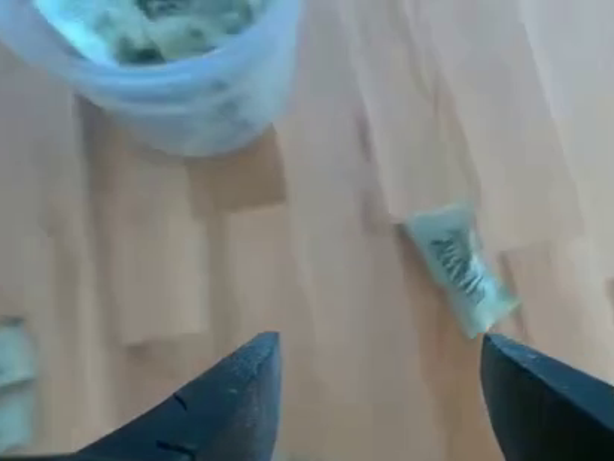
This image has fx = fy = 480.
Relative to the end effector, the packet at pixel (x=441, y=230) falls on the right.
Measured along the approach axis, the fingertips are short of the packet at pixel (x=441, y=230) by 11.6cm.
